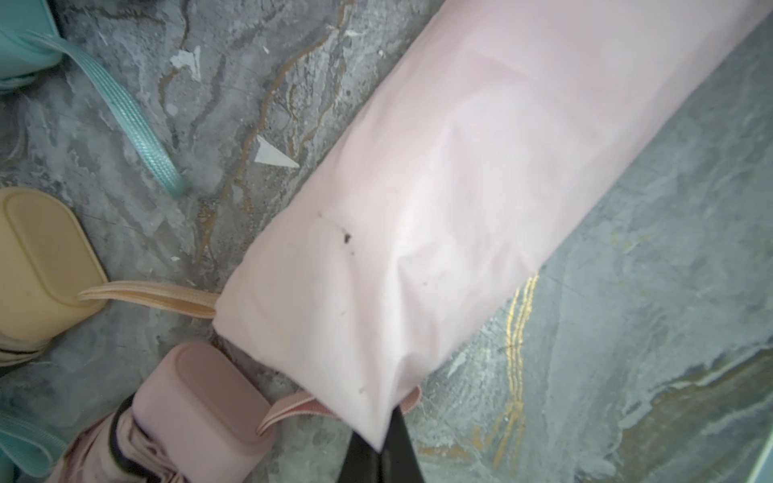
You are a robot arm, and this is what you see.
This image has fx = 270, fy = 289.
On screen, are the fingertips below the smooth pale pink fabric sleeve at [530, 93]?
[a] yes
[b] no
[a]
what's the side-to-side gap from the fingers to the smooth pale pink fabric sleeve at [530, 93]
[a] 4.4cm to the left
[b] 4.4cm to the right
[b]
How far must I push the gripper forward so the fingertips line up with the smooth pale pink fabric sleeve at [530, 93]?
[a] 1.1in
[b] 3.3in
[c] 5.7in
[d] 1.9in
[a]
